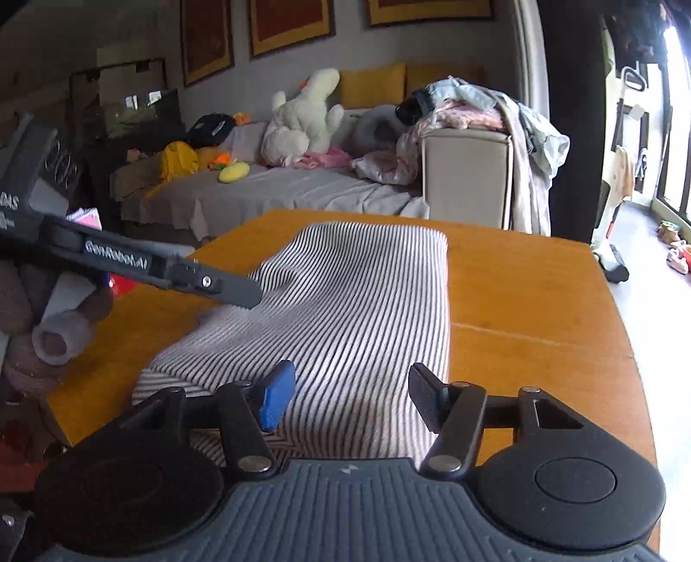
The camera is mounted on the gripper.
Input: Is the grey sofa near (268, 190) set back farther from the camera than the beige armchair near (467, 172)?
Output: yes
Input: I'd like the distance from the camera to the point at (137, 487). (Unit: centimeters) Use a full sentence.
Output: Along the camera's viewing axis, the point at (137, 487) is 4.2cm out.
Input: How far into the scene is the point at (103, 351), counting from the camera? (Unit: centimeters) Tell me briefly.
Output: The camera is separated from the point at (103, 351) by 26.8cm.
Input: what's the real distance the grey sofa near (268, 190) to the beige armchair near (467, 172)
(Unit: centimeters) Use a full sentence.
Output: The estimated distance from the beige armchair near (467, 172) to the grey sofa near (268, 190) is 78.2cm.
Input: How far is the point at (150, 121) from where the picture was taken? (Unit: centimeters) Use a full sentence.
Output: The range from the camera to the point at (150, 121) is 216.1cm.
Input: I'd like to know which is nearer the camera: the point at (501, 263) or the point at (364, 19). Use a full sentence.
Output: Of the point at (364, 19) and the point at (501, 263), the one nearer the lens is the point at (501, 263).
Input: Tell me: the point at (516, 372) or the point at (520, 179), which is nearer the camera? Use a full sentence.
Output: Of the point at (516, 372) and the point at (520, 179), the lower depth value goes to the point at (516, 372).
